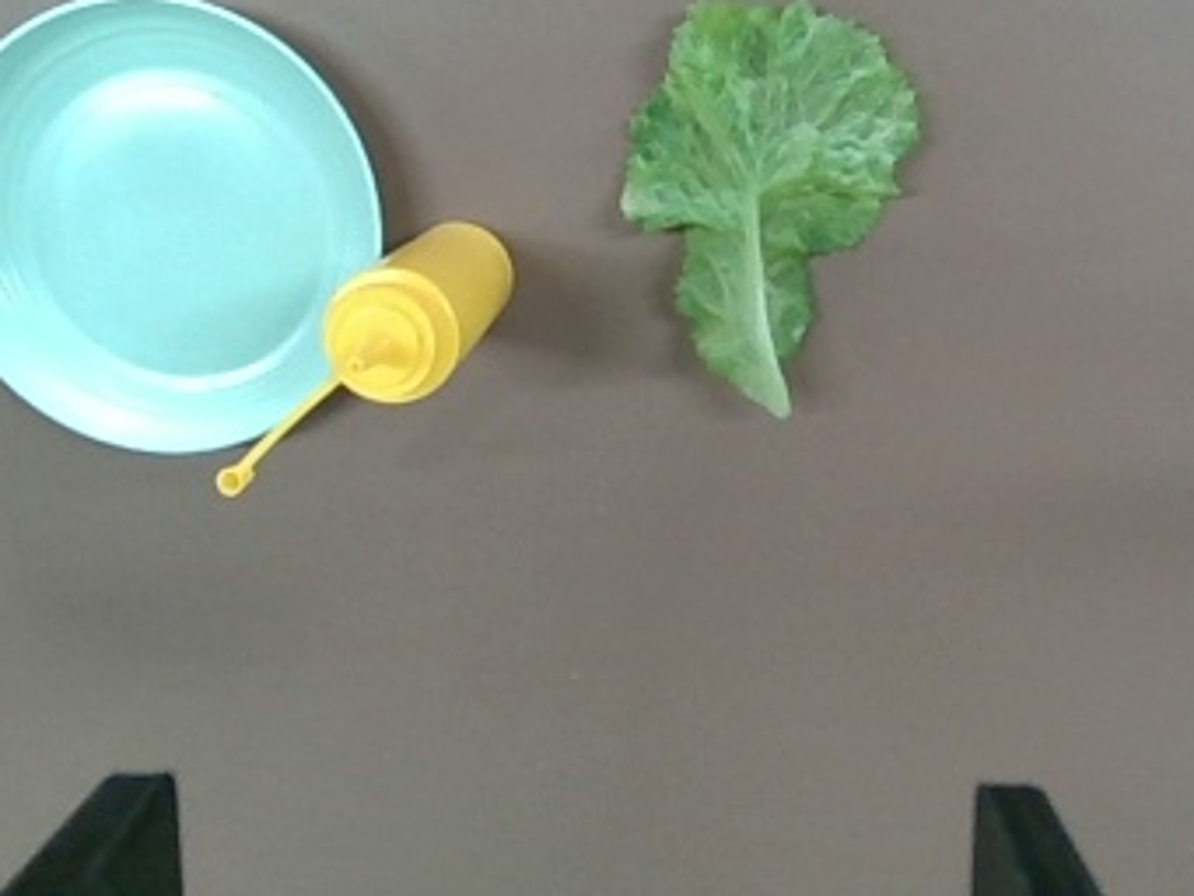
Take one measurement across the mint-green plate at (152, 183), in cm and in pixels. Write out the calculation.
Real size ~ 19.8 cm
Edges: (61, 421), (235, 15)
Size in the image = sqrt((235 - 61)**2 + (421 - 15)**2) = 442 px
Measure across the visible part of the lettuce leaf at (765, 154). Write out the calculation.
Real size ~ 13.9 cm
Edges: (687, 312), (834, 17)
Size in the image = sqrt((834 - 687)**2 + (312 - 17)**2) = 330 px
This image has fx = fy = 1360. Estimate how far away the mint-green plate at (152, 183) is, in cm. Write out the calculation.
Depth = focal length * real size / size in the image = 1360 * 19.8 / 442 = 60.9 cm
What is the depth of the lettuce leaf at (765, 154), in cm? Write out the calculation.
Depth = focal length * real size / size in the image = 1360 * 13.9 / 330 = 57.3 cm
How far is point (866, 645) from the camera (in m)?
0.632
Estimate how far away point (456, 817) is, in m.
0.659
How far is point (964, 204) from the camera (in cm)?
58.9
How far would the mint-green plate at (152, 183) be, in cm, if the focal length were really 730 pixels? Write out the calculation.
Depth = focal length * real size / size in the image = 730 * 19.8 / 442 = 32.7 cm
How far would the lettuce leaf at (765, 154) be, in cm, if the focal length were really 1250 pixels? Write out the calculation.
Depth = focal length * real size / size in the image = 1250 * 13.9 / 330 = 52.7 cm
